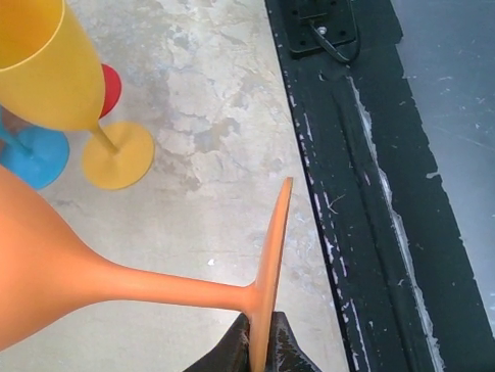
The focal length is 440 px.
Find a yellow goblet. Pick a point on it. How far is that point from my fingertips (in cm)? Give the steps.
Where the fingertips would meet: pixel (265, 324), depth ≈ 14.8 cm
Yellow goblet: pixel (15, 43), depth ≈ 31.4 cm
Forward = object depth − fingertip depth = 31.4 − 14.8 = 16.6 cm
Right of the fingertips ≈ -18.9 cm
Down from the fingertips ≈ -17.4 cm
Total distance = √(forward² + right² + down²) = √(16.6² + (-18.9)² + (-17.4)²) = 30.6 cm
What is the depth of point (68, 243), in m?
0.12
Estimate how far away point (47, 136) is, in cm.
44.2
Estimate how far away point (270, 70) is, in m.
0.44
